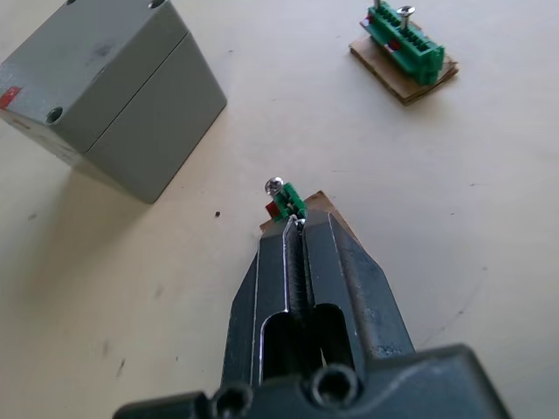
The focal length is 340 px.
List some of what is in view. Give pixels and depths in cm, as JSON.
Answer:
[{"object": "small green screw block", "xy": [283, 202], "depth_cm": 10.9}]

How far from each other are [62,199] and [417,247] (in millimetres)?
164

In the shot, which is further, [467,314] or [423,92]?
[423,92]

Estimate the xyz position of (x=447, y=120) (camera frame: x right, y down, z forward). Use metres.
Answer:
(0.066, -0.034, 0.134)

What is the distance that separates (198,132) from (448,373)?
0.143 metres

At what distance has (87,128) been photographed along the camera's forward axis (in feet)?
0.388

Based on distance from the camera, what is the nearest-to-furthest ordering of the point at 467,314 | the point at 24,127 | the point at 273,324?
the point at 273,324
the point at 467,314
the point at 24,127

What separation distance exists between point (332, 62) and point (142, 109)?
0.296 feet

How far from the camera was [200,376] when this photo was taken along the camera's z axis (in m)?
0.107

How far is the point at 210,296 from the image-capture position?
12.1 centimetres

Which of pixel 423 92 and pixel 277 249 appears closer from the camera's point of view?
pixel 277 249

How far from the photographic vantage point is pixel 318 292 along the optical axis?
0.213ft

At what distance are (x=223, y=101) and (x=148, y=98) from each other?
0.041 meters

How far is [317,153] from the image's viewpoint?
0.451ft

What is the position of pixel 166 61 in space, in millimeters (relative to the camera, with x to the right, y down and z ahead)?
(-45, -57, 134)

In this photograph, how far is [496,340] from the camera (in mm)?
92

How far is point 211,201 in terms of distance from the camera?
0.469 ft

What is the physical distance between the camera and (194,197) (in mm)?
147
